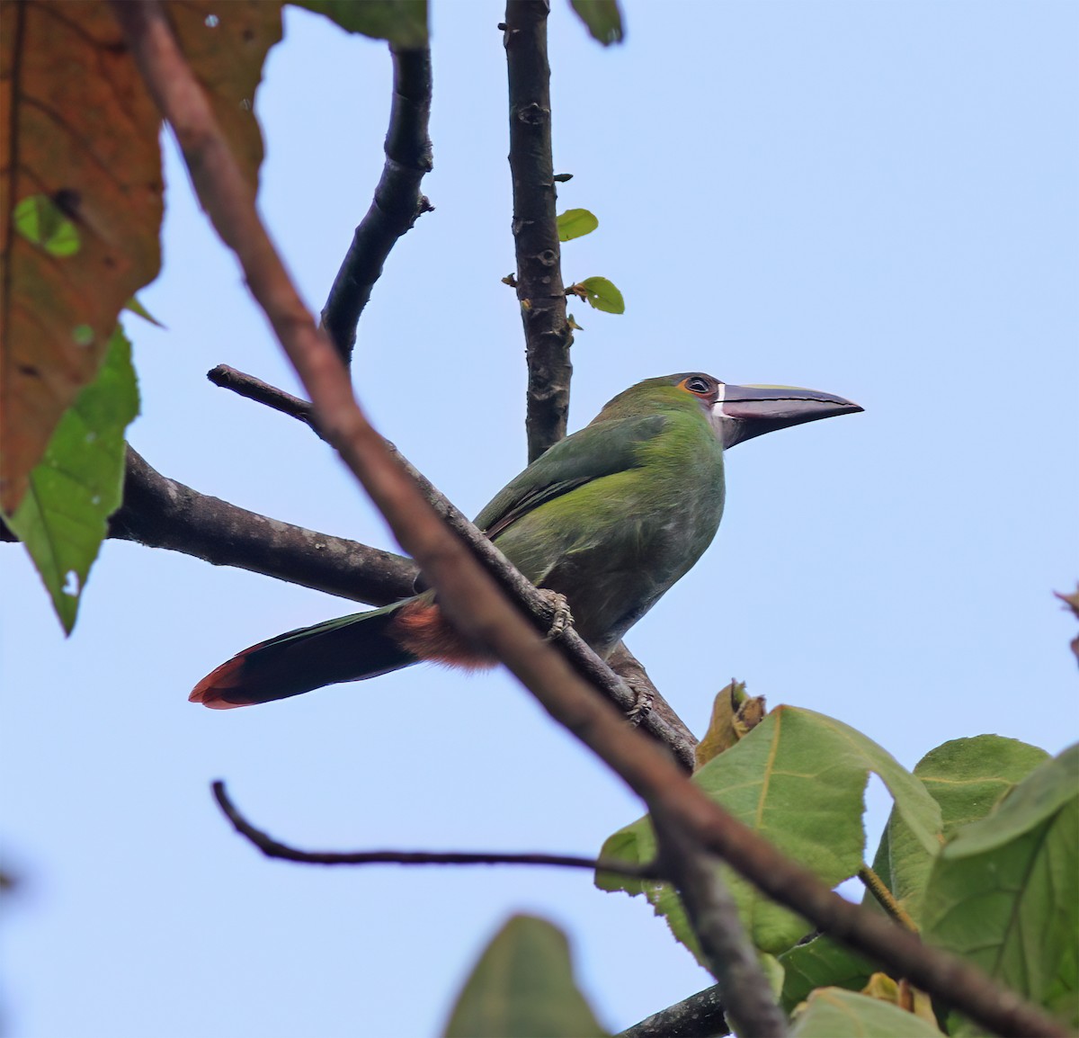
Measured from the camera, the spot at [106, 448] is 0.360 metres away.
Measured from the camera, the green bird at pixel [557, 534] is 0.905 metres away.
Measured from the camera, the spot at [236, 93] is 0.336 metres away.
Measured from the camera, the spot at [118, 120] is 0.339 metres away.
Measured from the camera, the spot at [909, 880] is 0.431 metres away.
